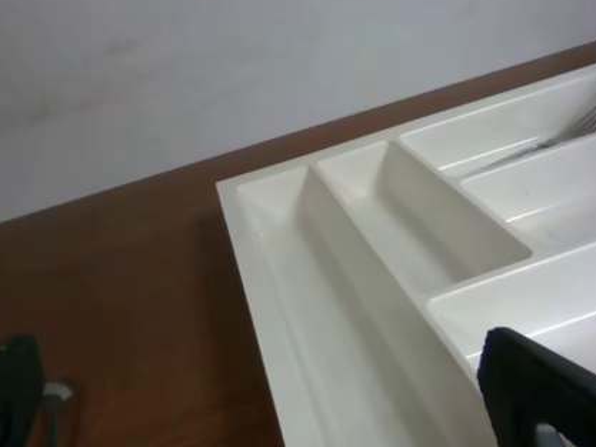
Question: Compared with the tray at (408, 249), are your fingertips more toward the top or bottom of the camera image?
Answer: bottom

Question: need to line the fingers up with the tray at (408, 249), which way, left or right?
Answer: right

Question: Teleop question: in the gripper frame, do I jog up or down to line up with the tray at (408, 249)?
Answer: down

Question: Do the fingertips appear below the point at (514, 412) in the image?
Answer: no

